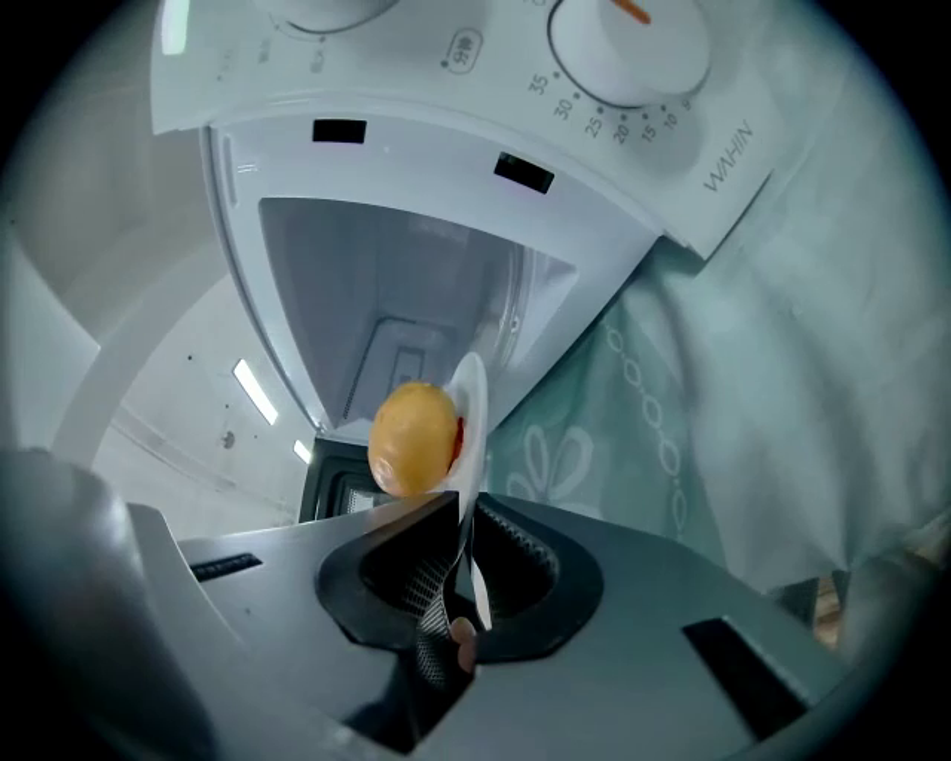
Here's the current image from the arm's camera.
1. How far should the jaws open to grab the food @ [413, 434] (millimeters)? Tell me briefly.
The physical width of the food @ [413, 434] comes out to 58 millimeters.
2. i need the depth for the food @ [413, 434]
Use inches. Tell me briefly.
Measured from the camera, the food @ [413, 434] is 5.6 inches away.
